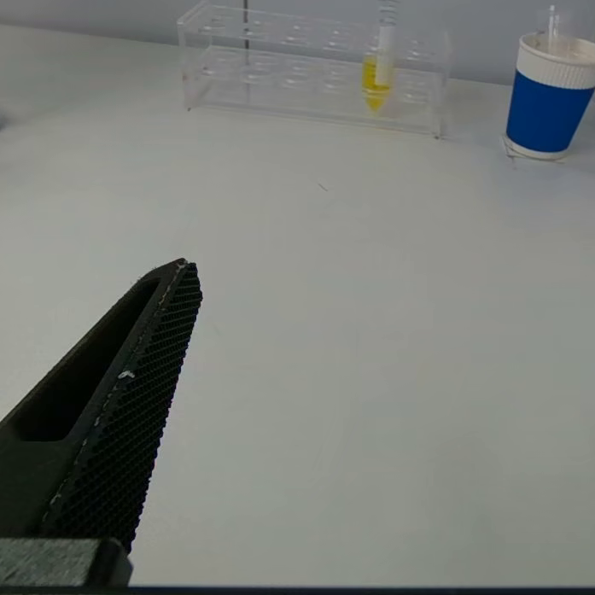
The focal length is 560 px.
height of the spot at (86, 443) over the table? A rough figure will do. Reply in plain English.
The spot at (86, 443) is 140 millimetres above the table.
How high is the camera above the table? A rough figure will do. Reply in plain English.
The lens's height over the table is 211 millimetres.
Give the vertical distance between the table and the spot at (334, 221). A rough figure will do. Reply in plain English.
Relative to the table, the height of the spot at (334, 221) is 0 millimetres.
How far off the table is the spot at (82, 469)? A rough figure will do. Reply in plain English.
Measured up from the table, the spot at (82, 469) is at 140 millimetres.
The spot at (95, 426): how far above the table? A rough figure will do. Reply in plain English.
Relative to the table, the height of the spot at (95, 426) is 139 millimetres.
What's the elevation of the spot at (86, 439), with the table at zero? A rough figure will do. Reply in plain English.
The spot at (86, 439) is 140 millimetres above the table.
